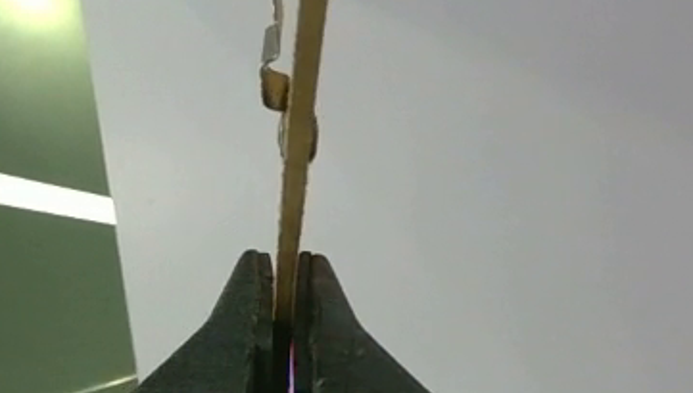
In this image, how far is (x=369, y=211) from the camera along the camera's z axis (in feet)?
2.503

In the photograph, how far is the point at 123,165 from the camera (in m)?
0.833

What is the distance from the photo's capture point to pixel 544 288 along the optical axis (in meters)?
0.697

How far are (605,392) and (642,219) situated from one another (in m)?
0.139

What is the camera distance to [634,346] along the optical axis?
26.14 inches

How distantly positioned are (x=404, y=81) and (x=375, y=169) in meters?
0.086

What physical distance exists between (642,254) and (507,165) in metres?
0.130

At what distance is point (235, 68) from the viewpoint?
2.662 ft

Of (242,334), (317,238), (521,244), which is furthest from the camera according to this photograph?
(317,238)

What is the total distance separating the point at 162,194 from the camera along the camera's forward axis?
81.3 centimetres

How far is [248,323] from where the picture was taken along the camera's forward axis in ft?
0.363

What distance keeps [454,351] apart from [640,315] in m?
0.152

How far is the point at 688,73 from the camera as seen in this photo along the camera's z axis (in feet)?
2.231

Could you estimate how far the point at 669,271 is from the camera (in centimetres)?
66.4

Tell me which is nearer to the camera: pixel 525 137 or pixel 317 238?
pixel 525 137

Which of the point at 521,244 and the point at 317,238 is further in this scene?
the point at 317,238

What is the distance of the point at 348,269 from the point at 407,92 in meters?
0.171

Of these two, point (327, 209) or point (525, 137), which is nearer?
point (525, 137)

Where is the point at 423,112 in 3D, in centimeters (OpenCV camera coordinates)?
(6.8, -7.7, 76.1)

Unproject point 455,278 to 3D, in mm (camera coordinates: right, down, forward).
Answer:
(93, 71, 726)

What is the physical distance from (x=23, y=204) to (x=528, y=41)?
740 mm

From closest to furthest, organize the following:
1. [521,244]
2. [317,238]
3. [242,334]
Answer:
[242,334], [521,244], [317,238]

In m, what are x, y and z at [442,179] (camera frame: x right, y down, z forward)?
(0.083, -0.016, 0.744)
